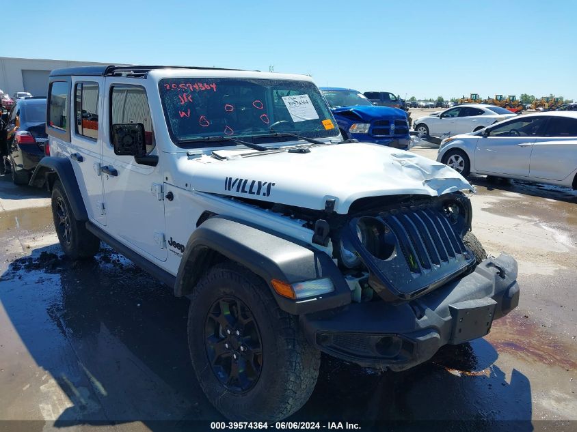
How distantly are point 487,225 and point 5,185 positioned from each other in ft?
29.9

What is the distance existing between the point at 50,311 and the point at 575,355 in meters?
4.32

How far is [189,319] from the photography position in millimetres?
2821

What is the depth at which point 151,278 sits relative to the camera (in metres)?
4.79

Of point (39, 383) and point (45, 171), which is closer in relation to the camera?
point (39, 383)

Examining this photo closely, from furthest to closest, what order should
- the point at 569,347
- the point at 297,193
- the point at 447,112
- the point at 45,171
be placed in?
the point at 447,112, the point at 45,171, the point at 569,347, the point at 297,193

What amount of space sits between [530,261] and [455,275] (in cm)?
325

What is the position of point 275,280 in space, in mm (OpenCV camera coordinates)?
(-63, 305, 2190)

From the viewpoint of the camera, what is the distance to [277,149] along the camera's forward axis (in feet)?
11.4

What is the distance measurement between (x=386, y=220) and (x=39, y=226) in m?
5.79

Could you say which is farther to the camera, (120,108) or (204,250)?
(120,108)

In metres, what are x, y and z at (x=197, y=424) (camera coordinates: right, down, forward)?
(-0.53, 1.22, 2.68)

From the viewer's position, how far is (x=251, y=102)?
3.74m

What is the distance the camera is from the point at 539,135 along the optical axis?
8926mm

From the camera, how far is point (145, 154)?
328 cm

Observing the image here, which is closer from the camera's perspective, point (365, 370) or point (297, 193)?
point (297, 193)

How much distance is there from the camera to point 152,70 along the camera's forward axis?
3.43m

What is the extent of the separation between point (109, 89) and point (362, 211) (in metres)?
2.55

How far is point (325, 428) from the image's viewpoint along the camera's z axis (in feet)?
8.80

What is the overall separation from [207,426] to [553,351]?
8.65 ft

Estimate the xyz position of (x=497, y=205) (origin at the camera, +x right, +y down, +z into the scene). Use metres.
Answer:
(3.65, -0.18, 8.06)

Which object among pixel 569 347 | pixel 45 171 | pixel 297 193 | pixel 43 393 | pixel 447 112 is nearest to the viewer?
pixel 297 193

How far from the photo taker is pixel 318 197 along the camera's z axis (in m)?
2.41
